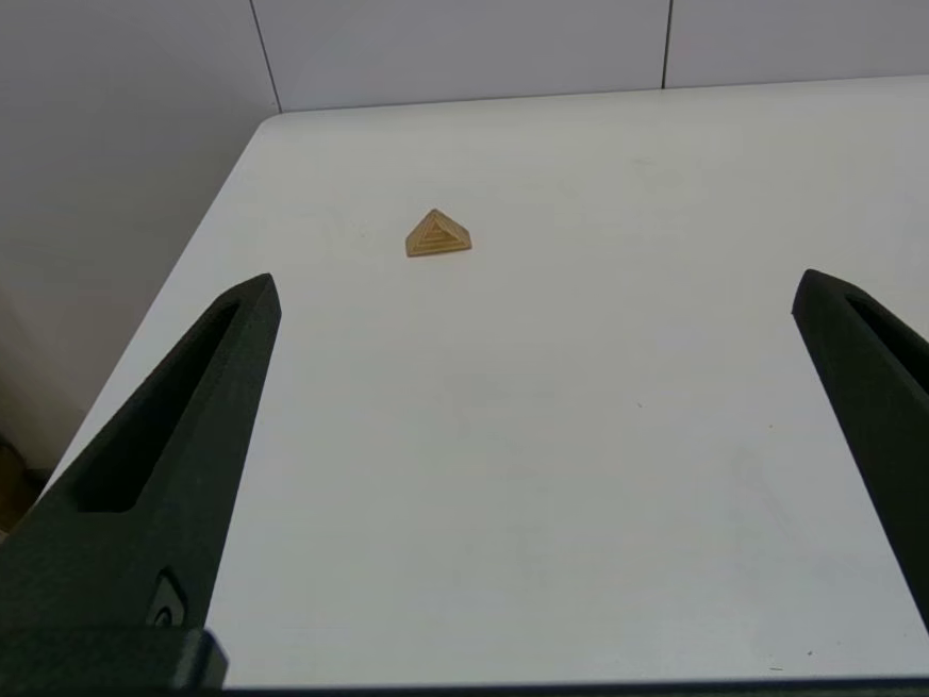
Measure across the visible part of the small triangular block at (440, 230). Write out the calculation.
True size ≈ 4.1 cm
Edge pixels: (409, 235), (464, 227)
Size in the image = √((464 − 409)² + (235 − 227)²) = 56 px
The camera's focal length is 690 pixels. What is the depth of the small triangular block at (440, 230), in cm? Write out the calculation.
Distance = focal length × true size ÷ size in the image = 690 × 4.1 ÷ 56 = 50.5 cm
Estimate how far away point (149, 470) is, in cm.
8.6
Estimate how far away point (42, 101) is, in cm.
71.1
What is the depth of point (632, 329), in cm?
43.2
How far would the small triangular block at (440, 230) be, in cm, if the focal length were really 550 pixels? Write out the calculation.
Distance = focal length × true size ÷ size in the image = 550 × 4.1 ÷ 56 = 40.3 cm
